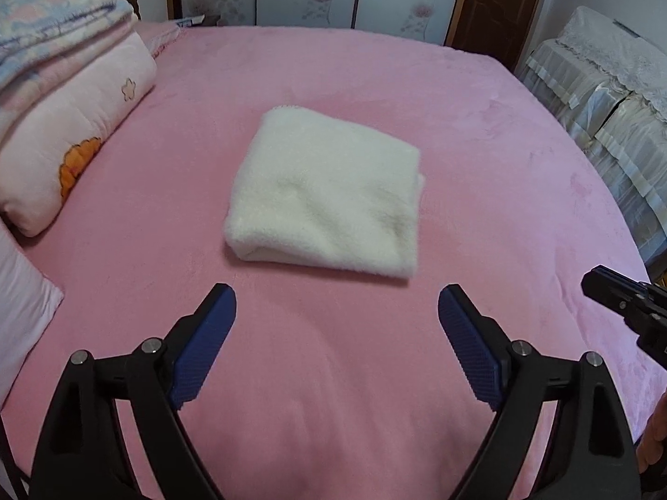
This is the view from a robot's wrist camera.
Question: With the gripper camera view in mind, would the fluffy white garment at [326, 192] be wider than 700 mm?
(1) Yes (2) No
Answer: 2

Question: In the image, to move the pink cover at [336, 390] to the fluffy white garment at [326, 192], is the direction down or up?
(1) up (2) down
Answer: 1

